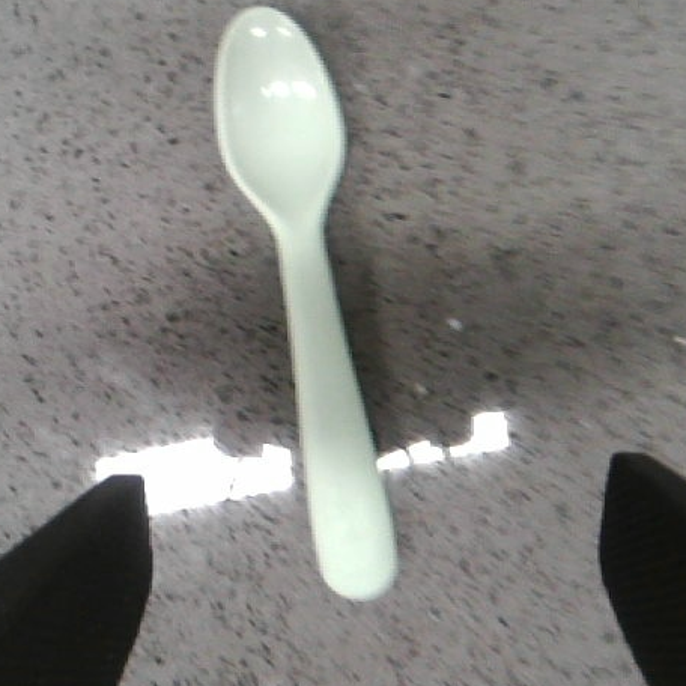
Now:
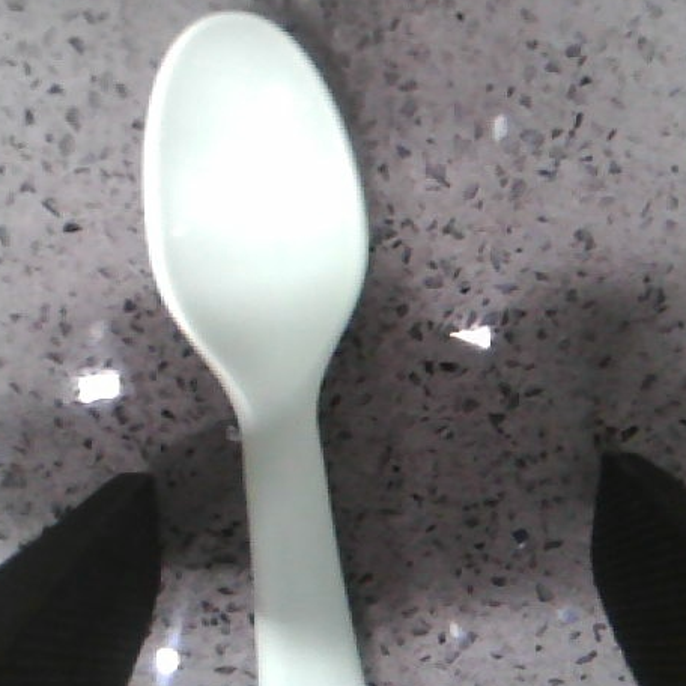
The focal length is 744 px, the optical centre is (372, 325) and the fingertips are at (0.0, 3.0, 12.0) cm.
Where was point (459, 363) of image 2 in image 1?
[404, 213]
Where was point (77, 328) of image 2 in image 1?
[178, 201]
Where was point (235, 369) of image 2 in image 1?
[272, 207]
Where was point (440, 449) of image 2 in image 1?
[398, 268]
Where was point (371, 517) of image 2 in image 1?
[361, 314]
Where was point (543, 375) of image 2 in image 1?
[458, 219]
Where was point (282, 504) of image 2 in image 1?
[306, 286]
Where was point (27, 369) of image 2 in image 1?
[149, 227]
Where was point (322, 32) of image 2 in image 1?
[310, 23]
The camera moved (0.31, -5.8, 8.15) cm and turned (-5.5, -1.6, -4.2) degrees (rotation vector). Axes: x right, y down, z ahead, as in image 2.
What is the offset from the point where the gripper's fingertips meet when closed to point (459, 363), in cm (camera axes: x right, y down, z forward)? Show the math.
Same point in image 1: (404, 213)
Lens distortion: small
Without the rotation = (404, 213) rotated by (5.5, 1.6, 4.2) degrees = (437, 142)
Parallax in y = 142 - 363 = -221 px
Pixels from centre = 142 - 325 = -183 px
Depth = (focal length * move down - pixels from centre * move ahead) / parallax = (744 * (-5.8) - (-183) * 8.15) / (-221) = (-4315.2 - (-1491.45)) / (-221) = -2823.75 / (-221) = 12.8 cm
Right of the camera = (x - centre x) * depth / focal length = (459 - 372) * 12.8 / 744 = 1.5 cm
Down from the camera = (y - centre y) * depth / focal length = (363 - 325) * 12.8 / 744 = 0.7 cm
From the fingertips = (right, down, depth) - fingertips = (1.5, 0.7, 12.8) - (0.0, 3.0, 12.0) = (1.5, -2.3, 0.8) cm
If I closed now, would that point be between the fingertips? no
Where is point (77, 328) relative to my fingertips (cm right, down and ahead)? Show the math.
Same point in image 1: (178, 201)
Lens distortion: small
Without the rotation = (178, 201) rotated by (5.5, 1.6, 4.2) degrees = (208, 114)
Parallax in y = 114 - 328 = -214 px
Pixels from centre = 114 - 325 = -211 px
Depth = (focal length * move down - pixels from centre * move ahead) / parallax = (744 * (-5.8) - (-211) * 8.15) / (-214) = (-4315.2 - (-1719.65)) / (-214) = -2595.55 / (-214) = 12.1 cm
Right of the camera = (x - centre x) * depth / focal length = (77 - 372) * 12.1 / 744 = -4.8 cm
Down from the camera = (y - centre y) * depth / focal length = (328 - 325) * 12.1 / 744 = 0.0 cm
From the fingertips = (right, down, depth) - fingertips = (-4.8, 0.0, 12.1) - (0.0, 3.0, 12.0) = (-4.8, -3.0, 0.1) cm
If I closed now, would that point be between the fingertips? no
